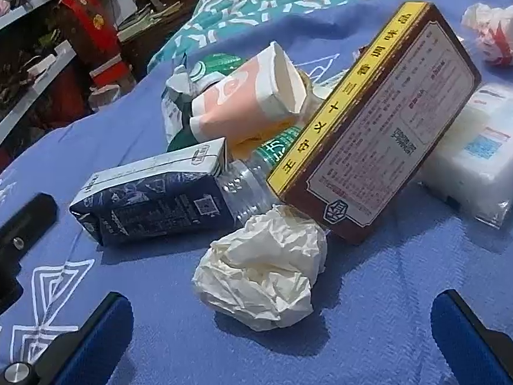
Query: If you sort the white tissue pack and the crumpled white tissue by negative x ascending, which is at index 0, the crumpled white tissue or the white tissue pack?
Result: The white tissue pack
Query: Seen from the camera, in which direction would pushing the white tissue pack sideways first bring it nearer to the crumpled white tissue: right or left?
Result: Left
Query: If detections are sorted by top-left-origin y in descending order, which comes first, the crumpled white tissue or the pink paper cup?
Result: The crumpled white tissue
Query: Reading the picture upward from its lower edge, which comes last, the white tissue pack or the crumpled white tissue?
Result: The white tissue pack
